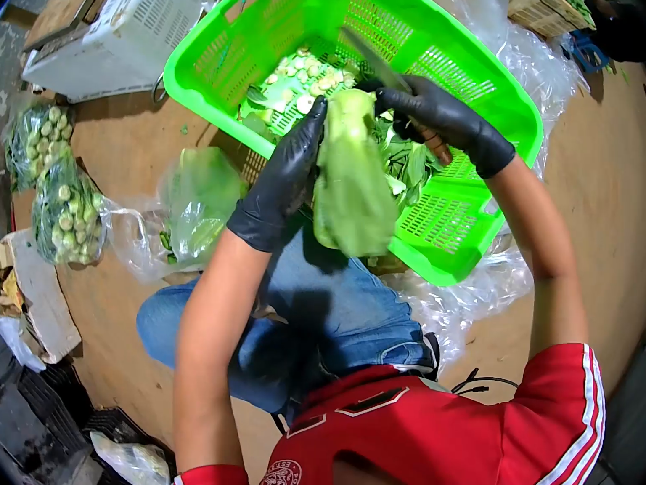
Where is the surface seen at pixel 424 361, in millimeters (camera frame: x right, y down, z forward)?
(179, 211, 397)

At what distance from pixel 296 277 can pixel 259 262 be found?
169mm

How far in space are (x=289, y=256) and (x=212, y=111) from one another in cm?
26.8

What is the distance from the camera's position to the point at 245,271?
24.7 cm

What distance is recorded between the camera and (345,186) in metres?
0.239

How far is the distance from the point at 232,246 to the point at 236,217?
1.10 inches

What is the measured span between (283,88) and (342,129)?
54.2cm

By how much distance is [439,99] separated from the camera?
0.210m

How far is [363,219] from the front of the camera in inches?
9.22

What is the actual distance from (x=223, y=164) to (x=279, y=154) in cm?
48.1

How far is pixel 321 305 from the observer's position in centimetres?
43.5

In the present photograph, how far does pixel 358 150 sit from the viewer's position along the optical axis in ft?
0.790

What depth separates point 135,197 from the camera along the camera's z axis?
26.59 inches

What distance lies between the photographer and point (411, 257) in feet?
1.353

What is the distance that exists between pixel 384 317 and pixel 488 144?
0.341 m

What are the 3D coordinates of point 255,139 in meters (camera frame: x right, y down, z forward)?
(-0.099, -0.150, 0.351)

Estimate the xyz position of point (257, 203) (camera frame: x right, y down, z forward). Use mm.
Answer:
(-60, -36, 229)

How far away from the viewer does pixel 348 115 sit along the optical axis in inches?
9.60
